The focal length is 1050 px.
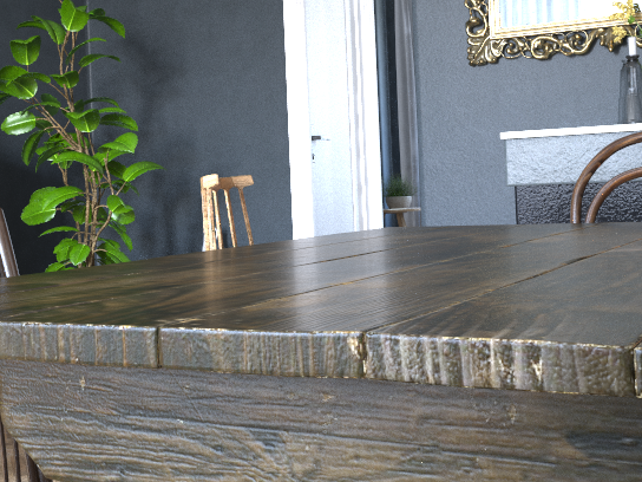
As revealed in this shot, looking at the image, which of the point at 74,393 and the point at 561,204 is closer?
the point at 74,393

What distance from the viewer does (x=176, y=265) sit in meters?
1.38

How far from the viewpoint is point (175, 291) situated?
1010 mm

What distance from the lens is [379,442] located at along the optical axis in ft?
2.83

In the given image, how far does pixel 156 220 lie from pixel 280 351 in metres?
5.44

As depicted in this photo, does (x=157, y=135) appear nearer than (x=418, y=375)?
No

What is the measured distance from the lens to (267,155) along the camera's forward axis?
225 inches

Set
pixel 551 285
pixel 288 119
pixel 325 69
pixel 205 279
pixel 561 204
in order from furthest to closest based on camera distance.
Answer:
pixel 325 69 > pixel 288 119 > pixel 561 204 > pixel 205 279 > pixel 551 285

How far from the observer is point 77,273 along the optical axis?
50.9 inches

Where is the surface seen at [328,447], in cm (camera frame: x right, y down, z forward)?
(1, 17, 88)

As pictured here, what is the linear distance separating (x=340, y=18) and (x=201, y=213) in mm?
1434

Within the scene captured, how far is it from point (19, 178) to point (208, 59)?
1245mm

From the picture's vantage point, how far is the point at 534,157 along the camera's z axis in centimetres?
332

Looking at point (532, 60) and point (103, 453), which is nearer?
point (103, 453)

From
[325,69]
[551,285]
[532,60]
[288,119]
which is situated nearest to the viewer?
[551,285]

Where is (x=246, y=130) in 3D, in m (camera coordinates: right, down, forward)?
(-0.41, -0.61, 5.75)

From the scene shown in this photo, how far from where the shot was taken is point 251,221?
227 inches

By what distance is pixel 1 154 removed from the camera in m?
5.52

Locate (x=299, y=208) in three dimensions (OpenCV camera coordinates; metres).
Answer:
(-0.12, -0.17, 5.60)

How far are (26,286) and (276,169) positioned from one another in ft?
15.0

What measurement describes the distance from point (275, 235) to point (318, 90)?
0.87 m

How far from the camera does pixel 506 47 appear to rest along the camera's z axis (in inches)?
155

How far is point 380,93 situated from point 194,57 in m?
4.63
